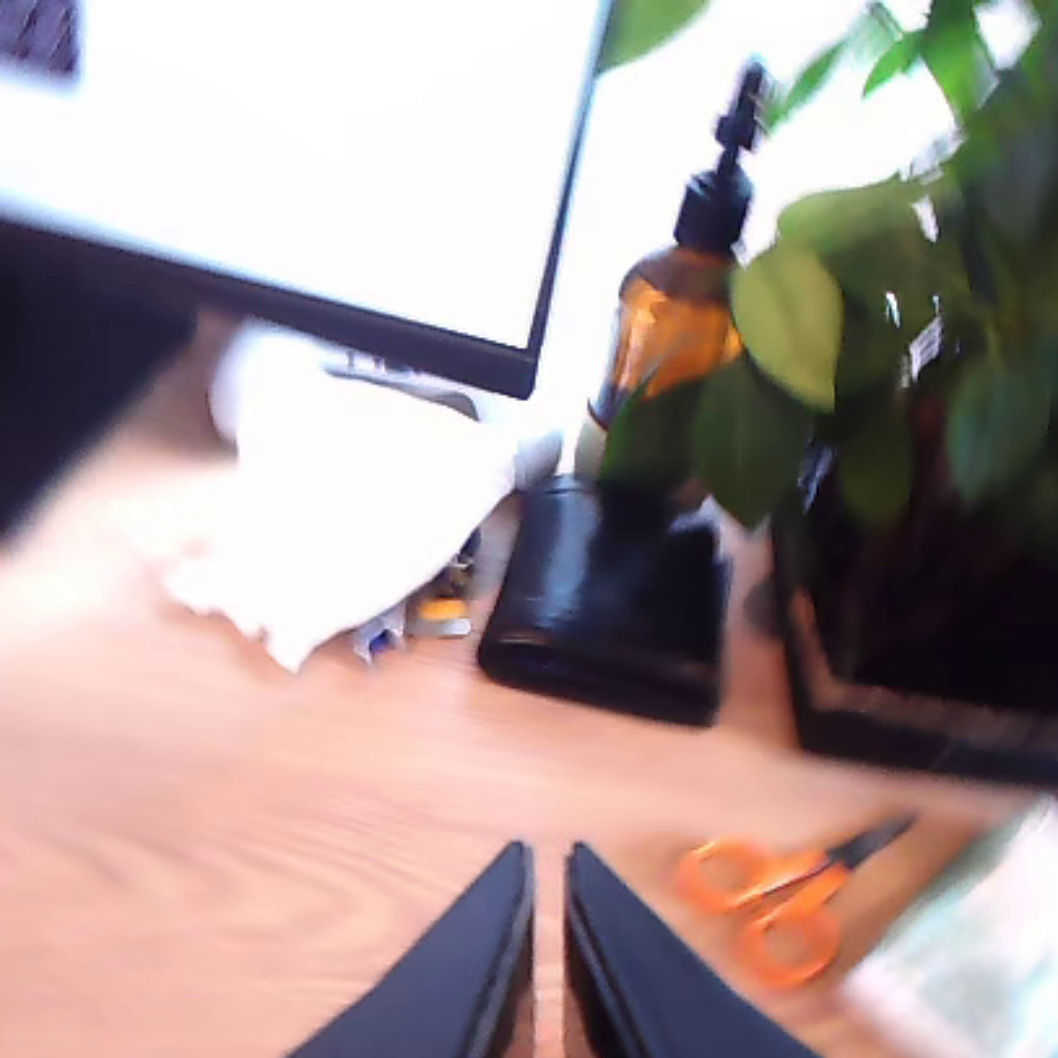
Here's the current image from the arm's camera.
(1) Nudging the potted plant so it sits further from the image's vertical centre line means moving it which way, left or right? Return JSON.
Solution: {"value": "right"}
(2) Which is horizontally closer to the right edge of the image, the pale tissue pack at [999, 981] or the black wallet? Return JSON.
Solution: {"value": "the pale tissue pack"}
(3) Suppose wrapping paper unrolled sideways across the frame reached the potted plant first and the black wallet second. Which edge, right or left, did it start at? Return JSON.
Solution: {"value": "right"}
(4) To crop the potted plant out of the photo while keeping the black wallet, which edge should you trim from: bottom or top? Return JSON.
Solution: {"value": "top"}
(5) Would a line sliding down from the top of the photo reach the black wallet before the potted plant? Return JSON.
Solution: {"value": "no"}
